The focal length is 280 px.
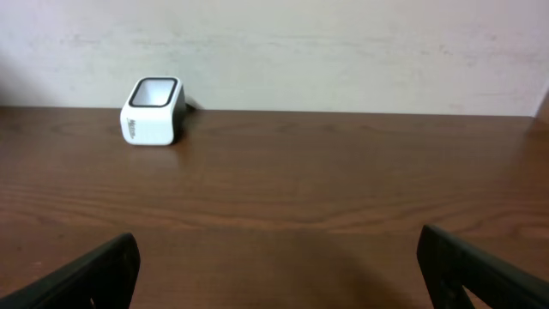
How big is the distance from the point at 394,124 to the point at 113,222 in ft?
1.68

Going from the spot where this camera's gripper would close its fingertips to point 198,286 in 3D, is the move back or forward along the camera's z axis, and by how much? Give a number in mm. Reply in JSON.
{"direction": "forward", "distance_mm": 163}

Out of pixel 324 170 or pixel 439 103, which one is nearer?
pixel 324 170

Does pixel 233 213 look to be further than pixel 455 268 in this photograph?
Yes

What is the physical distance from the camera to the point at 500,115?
0.60 metres

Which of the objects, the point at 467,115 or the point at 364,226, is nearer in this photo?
the point at 364,226

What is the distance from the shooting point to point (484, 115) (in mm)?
604

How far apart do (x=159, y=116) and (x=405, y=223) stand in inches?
15.29

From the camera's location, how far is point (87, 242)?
0.30 meters

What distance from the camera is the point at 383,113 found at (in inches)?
23.69

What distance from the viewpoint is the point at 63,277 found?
6.8cm

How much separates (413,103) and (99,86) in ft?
2.22

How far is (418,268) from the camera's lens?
276 millimetres

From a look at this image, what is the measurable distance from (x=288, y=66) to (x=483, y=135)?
0.40m

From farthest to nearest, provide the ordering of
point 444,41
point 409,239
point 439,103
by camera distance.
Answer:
point 439,103 → point 444,41 → point 409,239

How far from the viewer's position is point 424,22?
0.51m

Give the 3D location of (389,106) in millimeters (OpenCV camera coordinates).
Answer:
(254, -100, 599)

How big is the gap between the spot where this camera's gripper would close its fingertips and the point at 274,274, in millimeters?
194

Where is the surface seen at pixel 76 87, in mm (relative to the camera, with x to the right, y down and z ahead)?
(-421, -143, 594)

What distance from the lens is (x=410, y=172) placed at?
417 millimetres

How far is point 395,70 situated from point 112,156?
54.5 centimetres

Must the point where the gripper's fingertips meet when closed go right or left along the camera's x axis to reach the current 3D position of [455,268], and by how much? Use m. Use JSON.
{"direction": "right", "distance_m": 0.051}

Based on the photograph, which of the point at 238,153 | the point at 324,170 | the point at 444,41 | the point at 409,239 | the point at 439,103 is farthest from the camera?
the point at 439,103

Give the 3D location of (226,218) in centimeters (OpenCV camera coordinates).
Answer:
(-5.4, 7.8, 33.3)

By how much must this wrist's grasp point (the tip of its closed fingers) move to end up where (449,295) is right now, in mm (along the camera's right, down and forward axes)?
(52, 7, -14)

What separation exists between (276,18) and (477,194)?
43.2 cm

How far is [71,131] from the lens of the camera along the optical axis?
52.0 cm
